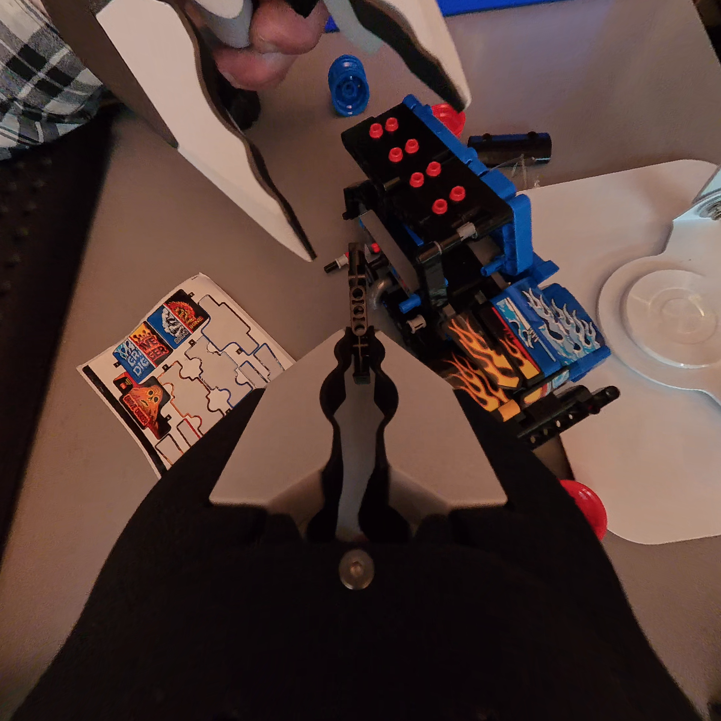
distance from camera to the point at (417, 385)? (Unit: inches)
4 in
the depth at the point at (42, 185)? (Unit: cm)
23 cm
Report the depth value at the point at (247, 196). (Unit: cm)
12 cm
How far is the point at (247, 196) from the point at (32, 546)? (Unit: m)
0.24 m
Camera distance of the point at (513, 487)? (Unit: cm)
7 cm
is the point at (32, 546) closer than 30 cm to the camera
yes
